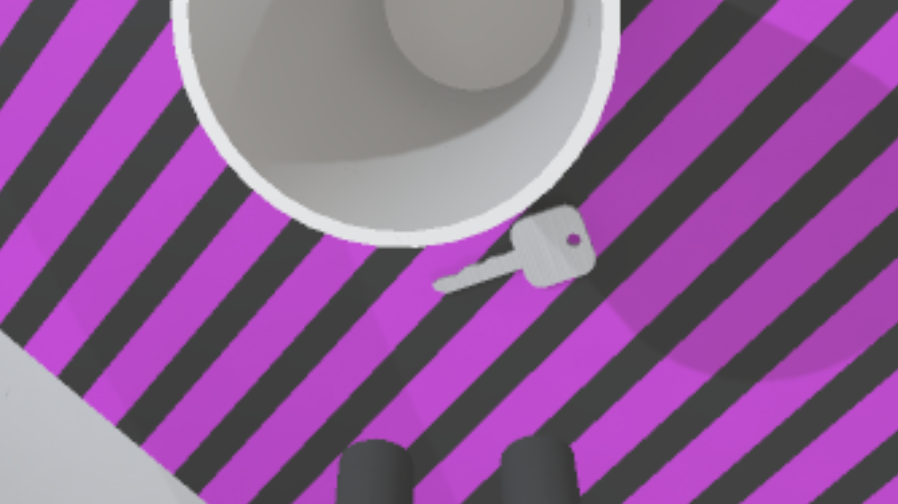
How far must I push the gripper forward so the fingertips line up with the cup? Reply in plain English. The approach-axis offset between the TCP and the cup is 0.185 m.
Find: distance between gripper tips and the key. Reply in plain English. The straight-line distance between the gripper tips and the key is 0.182 m.
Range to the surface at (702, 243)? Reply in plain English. From the lens, the surface at (702, 243) is about 0.292 m away.
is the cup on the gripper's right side No.
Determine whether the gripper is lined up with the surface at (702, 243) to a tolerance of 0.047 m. No.
